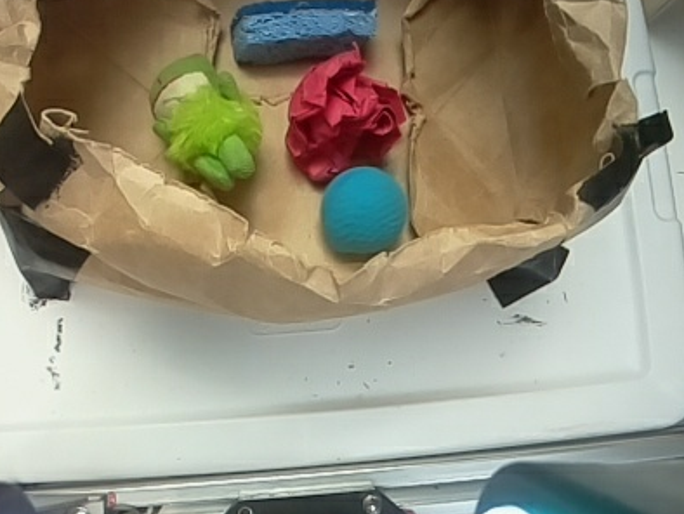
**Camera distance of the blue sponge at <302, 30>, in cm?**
28.6 centimeters

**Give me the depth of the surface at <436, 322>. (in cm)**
30.0 centimeters

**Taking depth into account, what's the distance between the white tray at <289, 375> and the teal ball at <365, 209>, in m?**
0.090 meters

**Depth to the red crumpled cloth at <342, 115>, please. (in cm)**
26.6 centimeters

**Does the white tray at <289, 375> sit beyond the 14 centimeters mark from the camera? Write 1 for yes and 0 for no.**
1

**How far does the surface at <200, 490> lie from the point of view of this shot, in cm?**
26.7 centimeters

